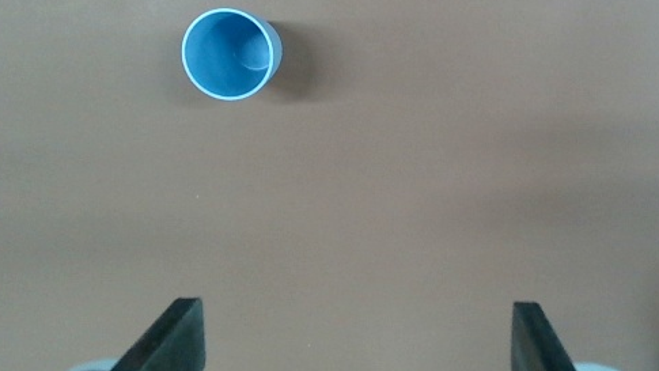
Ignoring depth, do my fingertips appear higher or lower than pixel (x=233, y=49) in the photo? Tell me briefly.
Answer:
The fingertips are lower in the photo.
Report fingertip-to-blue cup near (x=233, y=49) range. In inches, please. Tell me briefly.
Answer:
Close to 17.1 inches.
